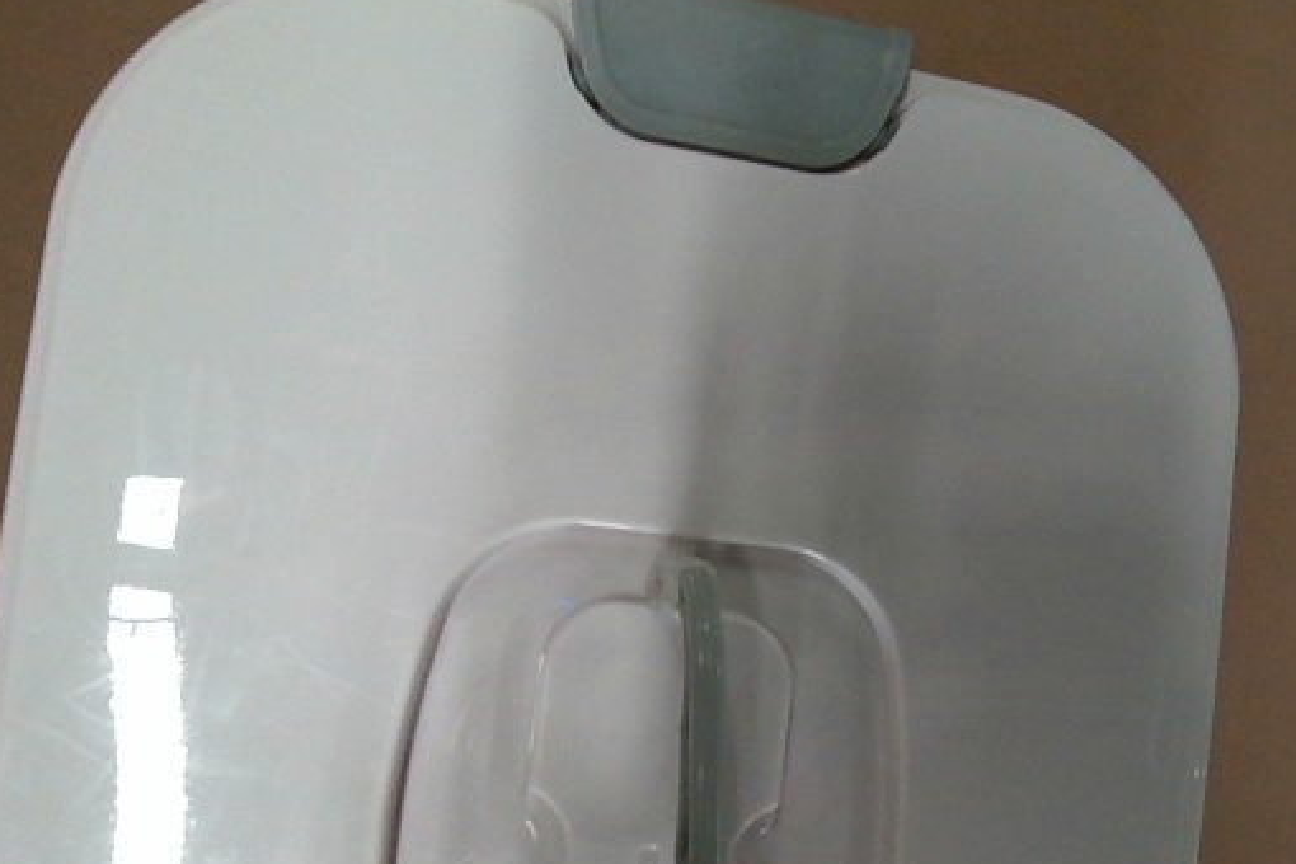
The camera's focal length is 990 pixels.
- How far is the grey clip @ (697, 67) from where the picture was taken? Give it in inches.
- Maybe 7.6 inches.
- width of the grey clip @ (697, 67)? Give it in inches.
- Approximately 1.2 inches.
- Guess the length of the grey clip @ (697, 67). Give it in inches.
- Roughly 2.5 inches at its longest.
